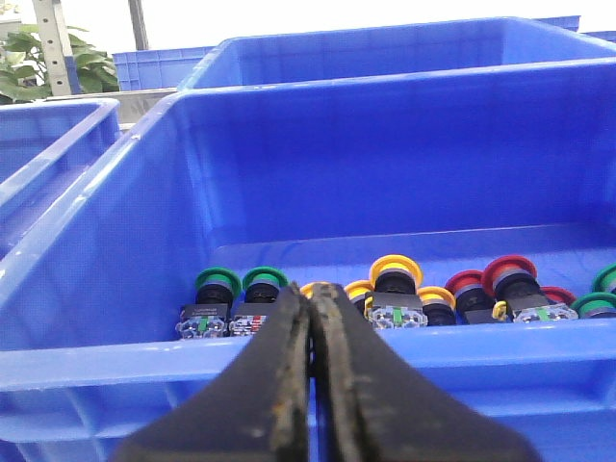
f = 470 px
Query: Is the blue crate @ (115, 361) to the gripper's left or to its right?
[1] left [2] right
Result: [1] left
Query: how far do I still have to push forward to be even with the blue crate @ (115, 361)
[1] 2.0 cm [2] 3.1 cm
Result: [1] 2.0 cm
